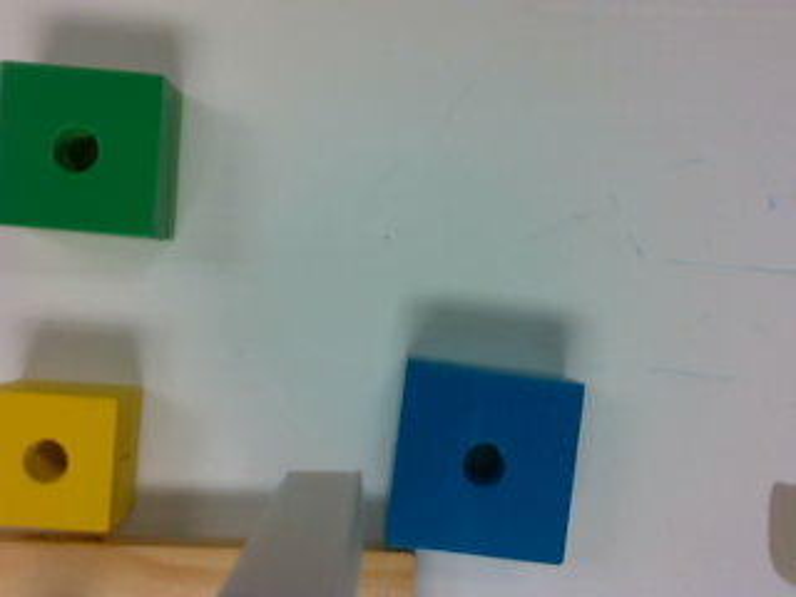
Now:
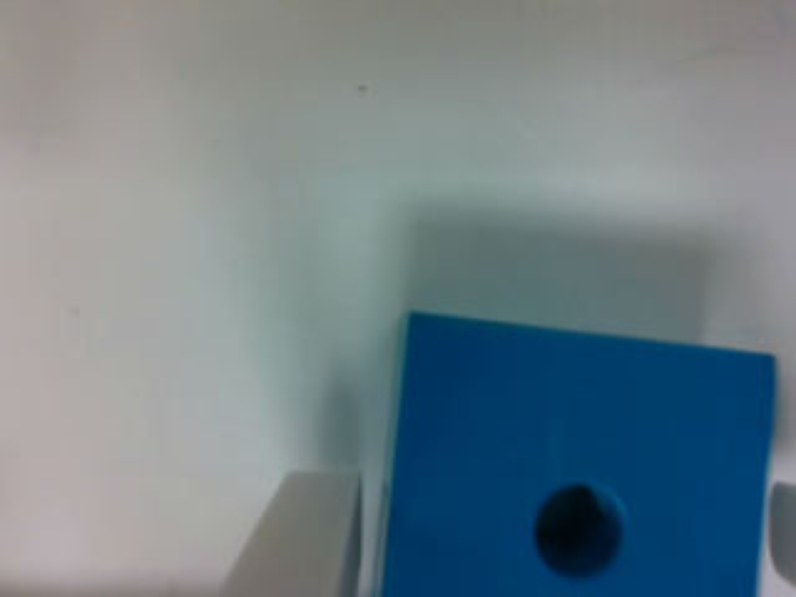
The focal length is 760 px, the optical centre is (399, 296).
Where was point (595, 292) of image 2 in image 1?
[507, 346]
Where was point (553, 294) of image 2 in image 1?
[485, 346]
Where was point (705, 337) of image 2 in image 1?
[564, 370]
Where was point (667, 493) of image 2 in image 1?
[527, 448]
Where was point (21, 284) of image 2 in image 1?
[215, 336]
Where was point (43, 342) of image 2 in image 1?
[225, 365]
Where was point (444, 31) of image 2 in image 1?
[431, 209]
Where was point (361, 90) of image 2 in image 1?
[388, 239]
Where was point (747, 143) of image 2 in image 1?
[590, 269]
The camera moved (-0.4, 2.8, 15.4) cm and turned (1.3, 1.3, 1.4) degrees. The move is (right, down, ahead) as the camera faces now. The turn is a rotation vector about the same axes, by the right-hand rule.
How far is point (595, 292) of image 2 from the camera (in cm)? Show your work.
Same point in image 1: (507, 346)
Lens distortion: small
Corrected for the turn = (507, 346) rotated by (-1.3, -1.3, -1.4) degrees = (491, 361)
Shift in x = 491 - 595 = -104 px
Pixels from centre = 491 - 399 = 92 px
Depth = (focal length * move right - pixels from centre * move ahead) / shift = (760 * (-0.4) - 92 * 15.4) / (-104) = (-304 - 1416.8) / (-104) = -1720.8 / (-104) = 16.5 cm
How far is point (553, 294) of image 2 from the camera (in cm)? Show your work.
Same point in image 1: (485, 346)
Lens distortion: small
Corrected for the turn = (485, 346) rotated by (-1.3, -1.3, -1.4) degrees = (469, 361)
Shift in x = 469 - 553 = -84 px
Pixels from centre = 469 - 399 = 70 px
Depth = (focal length * move right - pixels from centre * move ahead) / shift = (760 * (-0.4) - 70 * 15.4) / (-84) = (-304 - 1078) / (-84) = -1382 / (-84) = 16.5 cm
